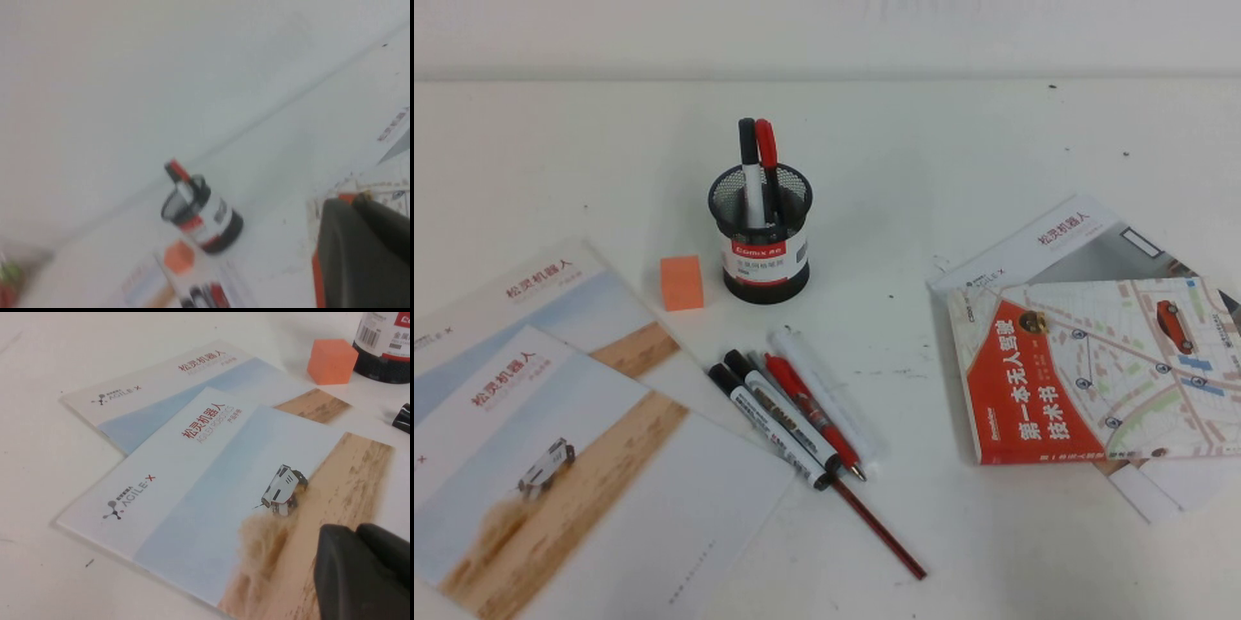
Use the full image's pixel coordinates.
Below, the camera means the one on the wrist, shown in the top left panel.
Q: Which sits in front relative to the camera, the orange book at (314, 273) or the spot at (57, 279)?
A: The orange book at (314, 273).
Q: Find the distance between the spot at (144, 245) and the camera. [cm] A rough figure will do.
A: Around 84 centimetres.
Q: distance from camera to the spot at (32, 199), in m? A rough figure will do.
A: Around 1.14 metres.
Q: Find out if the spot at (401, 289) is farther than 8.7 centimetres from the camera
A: Nope.
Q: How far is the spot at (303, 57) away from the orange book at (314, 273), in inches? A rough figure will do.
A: Around 20 inches.
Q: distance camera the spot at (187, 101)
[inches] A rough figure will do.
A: Around 34 inches.
